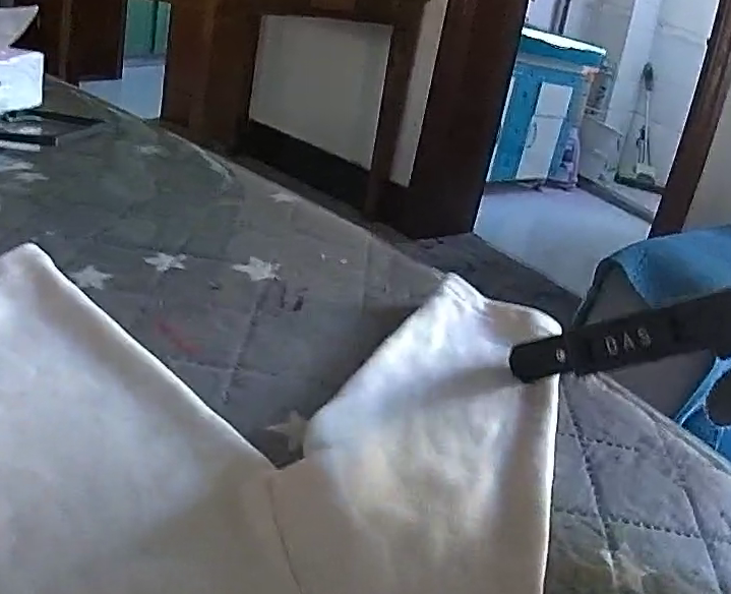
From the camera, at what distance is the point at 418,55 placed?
227.9 centimetres

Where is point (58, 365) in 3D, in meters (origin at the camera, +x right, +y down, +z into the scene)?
(-0.125, 0.025, 0.292)

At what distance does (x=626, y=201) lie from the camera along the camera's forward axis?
3.64 metres

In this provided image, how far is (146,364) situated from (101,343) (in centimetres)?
2.7

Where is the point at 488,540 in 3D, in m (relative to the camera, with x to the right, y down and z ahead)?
(0.044, 0.082, 0.248)

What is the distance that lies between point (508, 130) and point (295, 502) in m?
2.85

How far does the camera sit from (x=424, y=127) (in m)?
2.32

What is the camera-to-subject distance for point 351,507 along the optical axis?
0.788 ft

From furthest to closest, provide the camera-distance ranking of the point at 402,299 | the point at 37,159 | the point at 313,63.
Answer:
the point at 313,63 > the point at 37,159 > the point at 402,299

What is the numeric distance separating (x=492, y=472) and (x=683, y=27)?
4.17 m

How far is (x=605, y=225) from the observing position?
10.552ft

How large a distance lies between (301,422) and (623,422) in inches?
6.64

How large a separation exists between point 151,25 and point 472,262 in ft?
9.13

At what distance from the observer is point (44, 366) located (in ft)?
0.95

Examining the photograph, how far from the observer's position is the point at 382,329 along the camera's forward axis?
1.274 ft

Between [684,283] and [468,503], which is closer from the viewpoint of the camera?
[468,503]

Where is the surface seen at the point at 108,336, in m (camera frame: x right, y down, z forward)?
(-0.109, 0.015, 0.310)

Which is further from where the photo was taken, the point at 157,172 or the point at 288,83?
the point at 288,83

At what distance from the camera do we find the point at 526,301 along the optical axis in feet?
7.26

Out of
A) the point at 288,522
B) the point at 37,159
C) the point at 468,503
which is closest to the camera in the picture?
the point at 288,522

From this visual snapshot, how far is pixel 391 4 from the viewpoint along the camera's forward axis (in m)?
2.13

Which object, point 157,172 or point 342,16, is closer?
point 157,172

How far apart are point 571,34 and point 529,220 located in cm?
144.9
